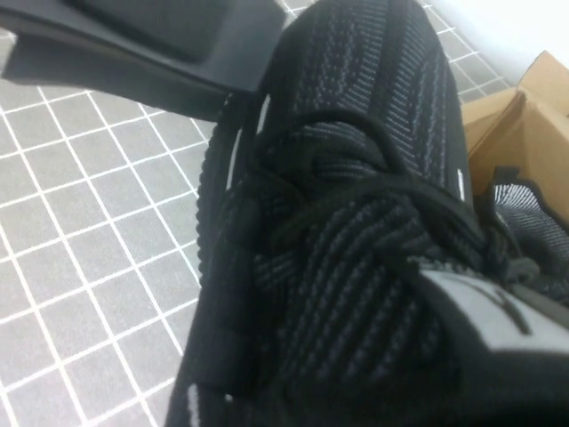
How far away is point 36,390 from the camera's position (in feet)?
1.215

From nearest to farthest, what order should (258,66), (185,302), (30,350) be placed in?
(258,66) → (30,350) → (185,302)

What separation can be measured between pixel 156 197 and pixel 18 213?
111 millimetres

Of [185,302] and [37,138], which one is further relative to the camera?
[37,138]

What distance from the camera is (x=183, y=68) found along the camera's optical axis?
5.39 inches

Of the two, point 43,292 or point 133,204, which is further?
point 133,204

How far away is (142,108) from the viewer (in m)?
0.533

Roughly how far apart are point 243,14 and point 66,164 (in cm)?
38.3

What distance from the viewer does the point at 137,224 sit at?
0.459 metres

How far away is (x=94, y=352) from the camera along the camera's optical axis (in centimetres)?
39.2

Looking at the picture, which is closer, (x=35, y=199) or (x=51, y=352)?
(x=51, y=352)

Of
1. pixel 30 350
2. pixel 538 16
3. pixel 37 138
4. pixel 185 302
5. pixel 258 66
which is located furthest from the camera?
pixel 538 16

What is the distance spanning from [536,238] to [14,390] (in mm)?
421

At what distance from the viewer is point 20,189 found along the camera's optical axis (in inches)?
17.86

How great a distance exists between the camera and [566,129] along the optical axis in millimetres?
451

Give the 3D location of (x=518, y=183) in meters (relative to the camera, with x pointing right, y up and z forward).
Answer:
(0.195, 0.029, 0.436)

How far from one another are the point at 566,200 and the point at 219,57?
0.410m

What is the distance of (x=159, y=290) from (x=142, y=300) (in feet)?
0.050

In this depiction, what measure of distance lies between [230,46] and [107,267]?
0.329 meters

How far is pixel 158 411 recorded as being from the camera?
14.96 inches

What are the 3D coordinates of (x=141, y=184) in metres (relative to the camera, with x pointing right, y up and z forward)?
(-0.122, 0.032, 0.482)

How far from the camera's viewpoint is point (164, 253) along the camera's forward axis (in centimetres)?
44.9

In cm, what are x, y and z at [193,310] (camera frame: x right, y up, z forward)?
(-6.7, -7.3, 42.7)
